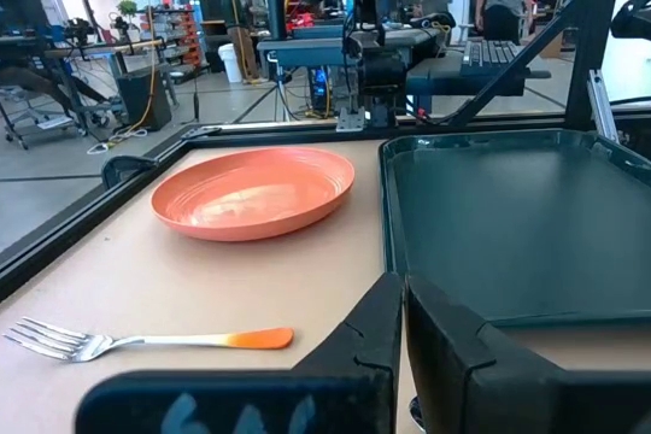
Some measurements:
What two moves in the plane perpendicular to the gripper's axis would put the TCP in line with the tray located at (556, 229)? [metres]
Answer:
0.187 metres to the right, 0.093 metres down
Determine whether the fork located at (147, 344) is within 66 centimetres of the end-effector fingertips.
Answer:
yes
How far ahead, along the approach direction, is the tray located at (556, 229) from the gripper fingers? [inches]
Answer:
11.1 inches
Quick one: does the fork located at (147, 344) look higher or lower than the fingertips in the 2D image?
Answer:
lower
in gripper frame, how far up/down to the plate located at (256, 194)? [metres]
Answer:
0.088 metres down
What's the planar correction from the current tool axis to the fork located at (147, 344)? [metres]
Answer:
0.182 metres to the left, 0.140 metres down
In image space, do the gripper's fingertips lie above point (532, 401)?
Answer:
yes
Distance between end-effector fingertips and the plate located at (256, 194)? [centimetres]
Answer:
43.2 centimetres
